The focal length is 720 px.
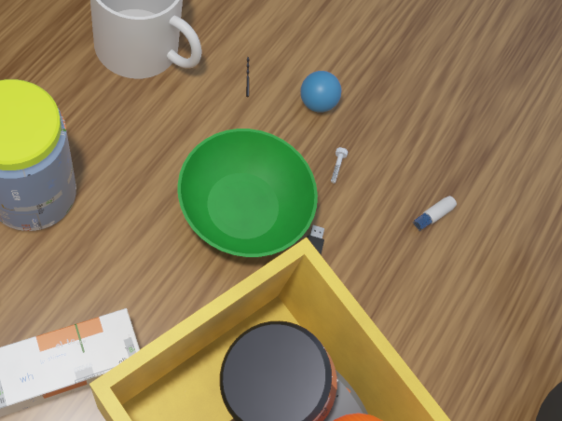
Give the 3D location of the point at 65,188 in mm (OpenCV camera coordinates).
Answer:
(-190, -19, 625)

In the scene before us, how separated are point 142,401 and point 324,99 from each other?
1.133 ft

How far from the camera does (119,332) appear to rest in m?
0.599

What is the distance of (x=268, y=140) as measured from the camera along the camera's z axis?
70.3cm

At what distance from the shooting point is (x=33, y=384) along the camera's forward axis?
0.569 m

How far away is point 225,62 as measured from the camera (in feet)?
2.530

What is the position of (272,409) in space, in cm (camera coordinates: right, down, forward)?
(-0.6, 14.3, 51.5)

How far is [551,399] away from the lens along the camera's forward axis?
67.2 cm

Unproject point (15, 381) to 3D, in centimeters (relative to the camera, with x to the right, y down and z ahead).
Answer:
(-21.3, 13.7, 56.8)

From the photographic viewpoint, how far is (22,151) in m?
0.541

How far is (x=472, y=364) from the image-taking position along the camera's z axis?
0.688m

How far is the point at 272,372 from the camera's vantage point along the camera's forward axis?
1.727ft

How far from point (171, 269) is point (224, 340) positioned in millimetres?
83

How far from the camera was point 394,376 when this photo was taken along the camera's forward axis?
0.553 m
